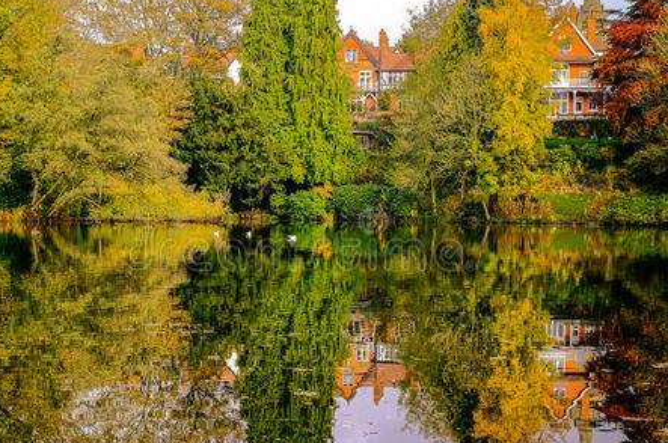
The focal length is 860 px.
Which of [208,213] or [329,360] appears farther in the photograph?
[208,213]

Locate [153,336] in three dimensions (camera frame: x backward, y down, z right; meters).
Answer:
(-11.01, 1.49, -2.35)

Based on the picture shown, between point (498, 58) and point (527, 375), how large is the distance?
37.1 meters

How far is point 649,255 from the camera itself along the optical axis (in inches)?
983

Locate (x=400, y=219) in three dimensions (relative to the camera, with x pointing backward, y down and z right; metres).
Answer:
(-51.32, -0.13, 3.95)

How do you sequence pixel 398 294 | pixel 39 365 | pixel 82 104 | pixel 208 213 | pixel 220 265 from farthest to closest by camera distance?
1. pixel 208 213
2. pixel 82 104
3. pixel 220 265
4. pixel 398 294
5. pixel 39 365

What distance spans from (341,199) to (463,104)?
11.7 m

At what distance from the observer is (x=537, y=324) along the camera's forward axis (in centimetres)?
1256

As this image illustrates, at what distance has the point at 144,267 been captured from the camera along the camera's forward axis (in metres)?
20.0

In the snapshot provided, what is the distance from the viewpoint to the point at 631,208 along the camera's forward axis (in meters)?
42.2

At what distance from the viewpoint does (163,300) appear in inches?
573

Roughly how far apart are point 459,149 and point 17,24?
76.1ft

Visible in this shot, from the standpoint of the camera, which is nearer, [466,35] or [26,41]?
[26,41]

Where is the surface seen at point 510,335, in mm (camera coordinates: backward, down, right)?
(-11605, 1538, 2381)

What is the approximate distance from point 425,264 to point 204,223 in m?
24.6

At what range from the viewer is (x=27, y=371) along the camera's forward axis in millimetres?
8714

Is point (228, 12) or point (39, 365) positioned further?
point (228, 12)

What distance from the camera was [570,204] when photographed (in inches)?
1780

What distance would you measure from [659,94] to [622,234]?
342 inches

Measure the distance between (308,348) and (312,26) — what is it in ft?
144

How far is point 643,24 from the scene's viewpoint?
46352 millimetres

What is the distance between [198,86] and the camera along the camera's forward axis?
4795 cm

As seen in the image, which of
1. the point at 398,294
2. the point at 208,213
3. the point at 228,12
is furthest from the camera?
the point at 228,12
